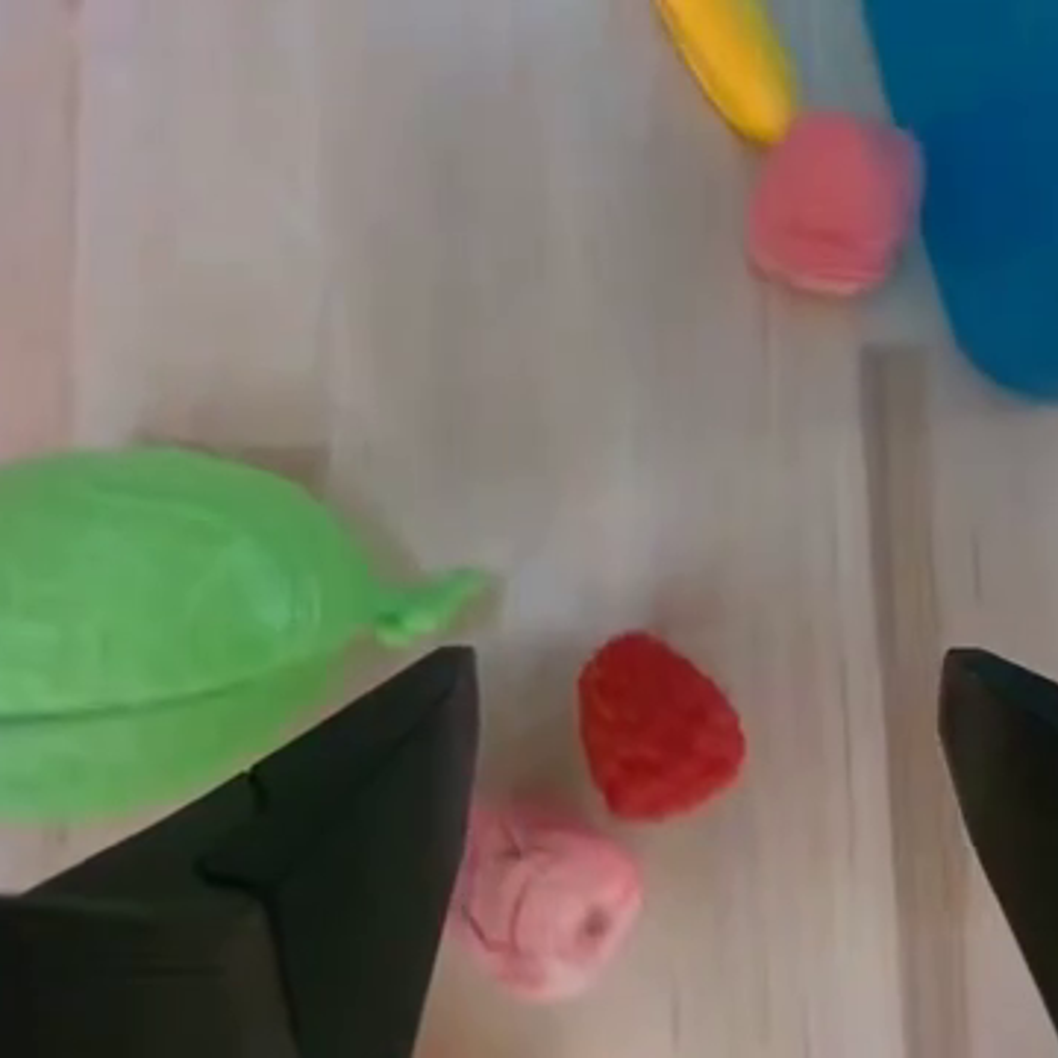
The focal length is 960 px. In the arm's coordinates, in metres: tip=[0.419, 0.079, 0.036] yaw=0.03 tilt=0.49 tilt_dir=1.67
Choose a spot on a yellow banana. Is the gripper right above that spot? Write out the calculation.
Yellow banana: at (730, 63)
Where the gripper would land: (726, 680)
Offset right in the picture ≈ 0.002 m
Offset up in the picture ≈ 0.099 m
Picture right, in the arm's axes = (cos(yaw), sin(yaw)) = (cos(0.03), sin(0.03)) = (1.000, 0.030)
Picture up, in the arm's axes = (-sin(yaw), cos(yaw)) = (-0.030, 1.000)
Move = offset right * picture right + offset up * picture up = 0.002 * (1.000, 0.030) + 0.099 * (-0.030, 1.000) = (-0.001, 0.099) m
New position = tip + move = (0.419, 0.079) + (-0.001, 0.099) = (0.418, 0.178) m
Length of the move = sqrt((-0.001)^2 + 0.099^2) = 0.099 m
Lined up (within 0.02 m)? 0.099 >= 0.02, so no
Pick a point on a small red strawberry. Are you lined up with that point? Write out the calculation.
Small red strawberry: at (656, 724)
Where the gripper would land: (726, 680)
Offset right in the picture ≈ -0.009 m
Offset up in the picture ≈ -0.006 m
Picture right, in the arm's axes = (cos(yaw), sin(yaw)) = (cos(0.03), sin(0.03)) = (1.000, 0.030)
Picture up, in the arm's axes = (-sin(yaw), cos(yaw)) = (-0.030, 1.000)
Move = offset right * picture right + offset up * picture up = -0.009 * (1.000, 0.030) + (-0.006) * (-0.030, 1.000) = (-0.009, -0.006) m
New position = tip + move = (0.419, 0.079) + (-0.009, -0.006) = (0.410, 0.073) m
Length of the move = sqrt((-0.009)^2 + (-0.006)^2) = 0.011 m
Lined up (within 0.02 m)? 0.011 < 0.02, so yes
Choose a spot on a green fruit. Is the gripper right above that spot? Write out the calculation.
Green fruit: at (95, 624)
Where the gripper would land: (726, 680)
Offset right in the picture ≈ -0.073 m
Offset up in the picture ≈ 0.007 m
Picture right, in the arm's axes = (cos(yaw), sin(yaw)) = (cos(0.03), sin(0.03)) = (1.000, 0.030)
Picture up, in the arm's axes = (-sin(yaw), cos(yaw)) = (-0.030, 1.000)
Move = offset right * picture right + offset up * picture up = -0.073 * (1.000, 0.030) + 0.007 * (-0.030, 1.000) = (-0.073, 0.005) m
New position = tip + move = (0.419, 0.079) + (-0.073, 0.005) = (0.346, 0.084) m
Length of the move = sqrt((-0.073)^2 + 0.005^2) = 0.073 m
Lined up (within 0.02 m)? 0.073 >= 0.02, so no
